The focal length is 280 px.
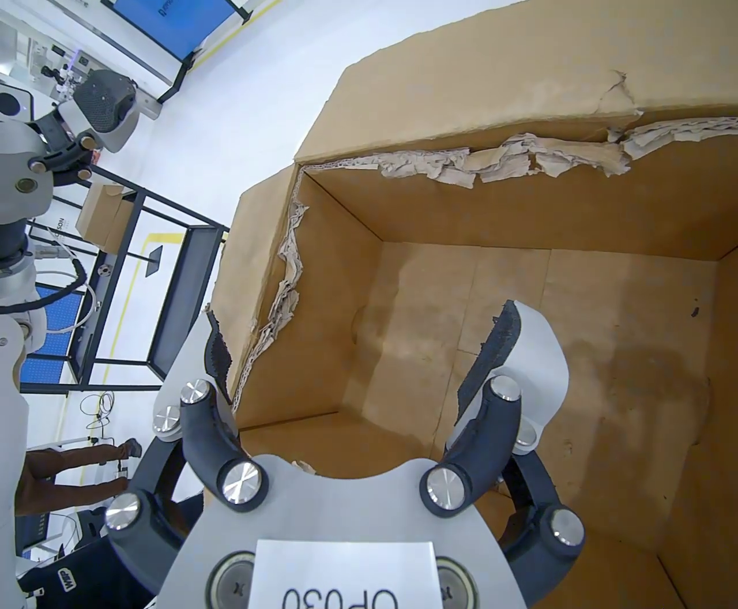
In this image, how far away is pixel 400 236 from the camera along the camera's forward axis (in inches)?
12.54

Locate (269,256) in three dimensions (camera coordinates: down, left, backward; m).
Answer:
(-0.035, 0.066, -0.229)

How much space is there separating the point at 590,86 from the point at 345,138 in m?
0.147

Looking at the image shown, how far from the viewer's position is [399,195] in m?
0.224

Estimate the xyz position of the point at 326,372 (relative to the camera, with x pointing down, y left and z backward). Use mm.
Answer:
(82, 27, -311)

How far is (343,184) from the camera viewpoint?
0.231 meters

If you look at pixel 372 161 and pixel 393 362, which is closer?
pixel 372 161

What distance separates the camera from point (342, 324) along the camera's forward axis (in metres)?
0.318

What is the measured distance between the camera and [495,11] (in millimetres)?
160

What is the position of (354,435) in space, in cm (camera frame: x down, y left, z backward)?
(14.2, -0.5, -28.8)

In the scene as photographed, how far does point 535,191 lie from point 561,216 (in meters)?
0.039

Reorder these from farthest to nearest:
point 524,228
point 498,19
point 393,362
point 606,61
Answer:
point 393,362 > point 524,228 > point 498,19 > point 606,61

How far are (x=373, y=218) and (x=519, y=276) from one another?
0.508 feet

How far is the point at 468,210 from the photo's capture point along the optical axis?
217 mm

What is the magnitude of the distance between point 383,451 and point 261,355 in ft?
0.492

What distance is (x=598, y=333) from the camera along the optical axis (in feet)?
0.684

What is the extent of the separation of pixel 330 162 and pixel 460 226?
12.8 centimetres

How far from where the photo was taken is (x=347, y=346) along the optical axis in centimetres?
33.1

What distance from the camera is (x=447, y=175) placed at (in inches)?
6.59

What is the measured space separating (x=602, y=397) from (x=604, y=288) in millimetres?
88

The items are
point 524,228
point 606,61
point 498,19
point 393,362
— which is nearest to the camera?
point 606,61

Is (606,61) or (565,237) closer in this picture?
(606,61)

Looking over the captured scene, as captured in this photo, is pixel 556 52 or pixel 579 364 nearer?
pixel 556 52
